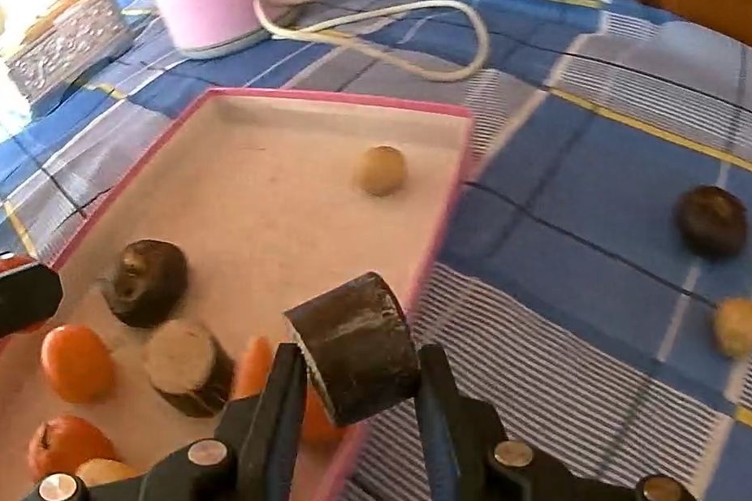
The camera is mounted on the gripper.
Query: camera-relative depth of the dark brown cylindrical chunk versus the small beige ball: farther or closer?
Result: closer
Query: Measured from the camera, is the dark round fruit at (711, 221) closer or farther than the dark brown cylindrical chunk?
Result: farther
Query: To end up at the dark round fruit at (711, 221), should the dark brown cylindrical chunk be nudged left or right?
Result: right
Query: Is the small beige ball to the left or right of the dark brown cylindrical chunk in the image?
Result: right
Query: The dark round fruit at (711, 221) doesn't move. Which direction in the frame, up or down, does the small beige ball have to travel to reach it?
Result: up
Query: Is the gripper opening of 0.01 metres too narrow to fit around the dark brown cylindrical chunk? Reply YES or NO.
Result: YES
